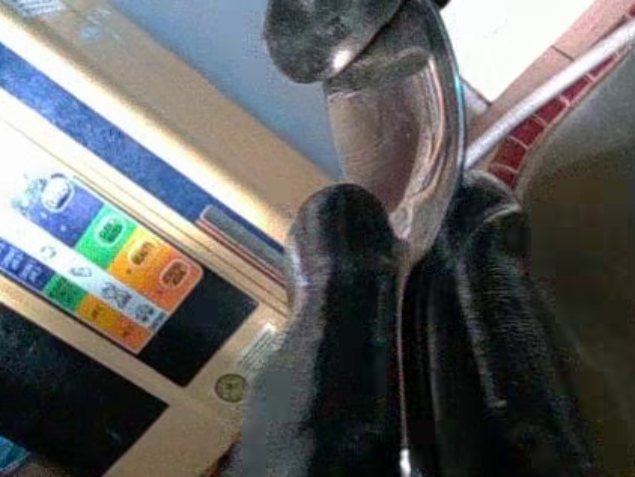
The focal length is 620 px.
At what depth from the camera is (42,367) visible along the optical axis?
0.35 metres

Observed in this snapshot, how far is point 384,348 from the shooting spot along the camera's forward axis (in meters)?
0.07

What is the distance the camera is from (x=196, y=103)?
1.122ft

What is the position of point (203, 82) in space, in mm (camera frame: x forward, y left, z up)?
(379, 70, 97)

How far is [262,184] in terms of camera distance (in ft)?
1.04

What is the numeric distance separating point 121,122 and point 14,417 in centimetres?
19.2

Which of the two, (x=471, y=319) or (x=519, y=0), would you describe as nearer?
(x=471, y=319)

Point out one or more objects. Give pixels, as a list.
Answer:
- water machine [63, 233]

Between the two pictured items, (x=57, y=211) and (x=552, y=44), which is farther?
(x=552, y=44)

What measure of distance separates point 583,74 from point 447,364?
12.36 inches

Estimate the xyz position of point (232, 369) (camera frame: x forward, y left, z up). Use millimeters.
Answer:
(337, 45, -70)

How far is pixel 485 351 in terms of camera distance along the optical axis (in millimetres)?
63

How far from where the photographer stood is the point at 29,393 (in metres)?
0.36

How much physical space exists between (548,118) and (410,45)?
277mm

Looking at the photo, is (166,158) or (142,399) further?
(142,399)

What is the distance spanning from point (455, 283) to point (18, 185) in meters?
0.28

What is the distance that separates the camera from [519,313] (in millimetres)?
65

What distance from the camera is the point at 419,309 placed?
77 mm
